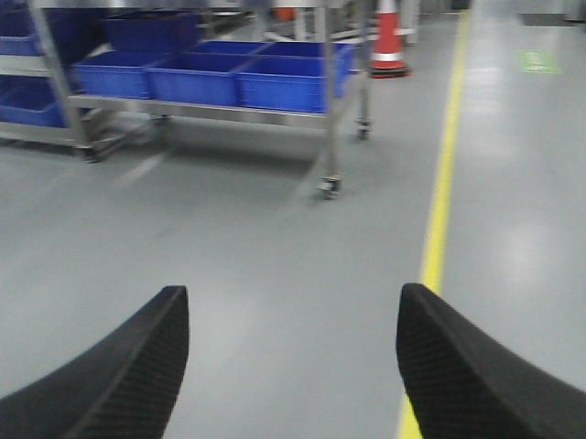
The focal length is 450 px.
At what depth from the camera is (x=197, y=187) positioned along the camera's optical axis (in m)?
2.27

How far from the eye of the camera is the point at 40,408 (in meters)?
0.07

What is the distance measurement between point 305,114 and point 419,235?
2.774 ft

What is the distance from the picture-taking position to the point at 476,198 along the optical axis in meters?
2.05

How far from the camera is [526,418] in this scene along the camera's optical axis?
6.4cm

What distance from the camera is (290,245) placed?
1784 mm

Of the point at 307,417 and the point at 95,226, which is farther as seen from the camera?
the point at 95,226

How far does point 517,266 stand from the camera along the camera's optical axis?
166.1cm

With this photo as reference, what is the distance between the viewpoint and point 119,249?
1.92 metres

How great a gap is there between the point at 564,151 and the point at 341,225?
4.908 feet

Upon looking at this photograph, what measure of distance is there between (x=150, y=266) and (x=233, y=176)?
805mm

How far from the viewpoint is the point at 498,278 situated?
1600 millimetres

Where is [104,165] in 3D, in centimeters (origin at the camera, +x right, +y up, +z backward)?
(-112.9, 24.3, -276.1)

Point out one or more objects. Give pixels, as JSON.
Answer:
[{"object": "orange-and-white cone", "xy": [388, 41]}]

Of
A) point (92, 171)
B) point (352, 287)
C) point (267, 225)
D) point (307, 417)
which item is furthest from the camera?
point (92, 171)

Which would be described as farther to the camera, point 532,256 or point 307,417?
point 532,256

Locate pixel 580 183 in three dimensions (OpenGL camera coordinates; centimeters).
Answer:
(130.7, 10.4, -207.8)

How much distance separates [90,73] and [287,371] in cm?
184.7
